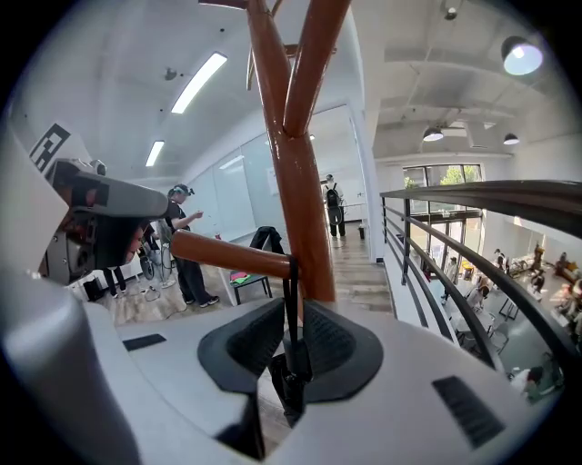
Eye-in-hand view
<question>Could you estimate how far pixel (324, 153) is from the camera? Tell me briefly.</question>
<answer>Measured from the camera, pixel (324, 153) is 3.69 m away.</answer>
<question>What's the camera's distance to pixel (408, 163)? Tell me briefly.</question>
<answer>The depth at pixel (408, 163) is 3.19 m.</answer>
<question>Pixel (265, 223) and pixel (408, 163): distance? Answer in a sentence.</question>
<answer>Measured in 3D, the distance from pixel (265, 223) to pixel (408, 163) is 4.57 m.</answer>
